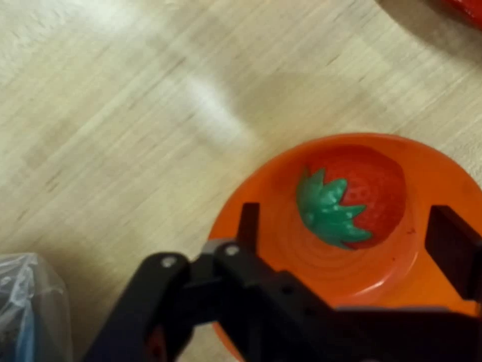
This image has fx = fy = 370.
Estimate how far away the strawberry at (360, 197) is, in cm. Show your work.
True size ≈ 4.8 cm
Endpoints: (296, 197), (405, 197)
Size in the image = 405 − 296 = 109 px
Depth = focal length × true size / size in the image = 370 × 4.8 / 109 = 16.3 cm
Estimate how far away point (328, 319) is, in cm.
8.2
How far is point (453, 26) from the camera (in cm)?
16.3
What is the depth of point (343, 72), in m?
0.167
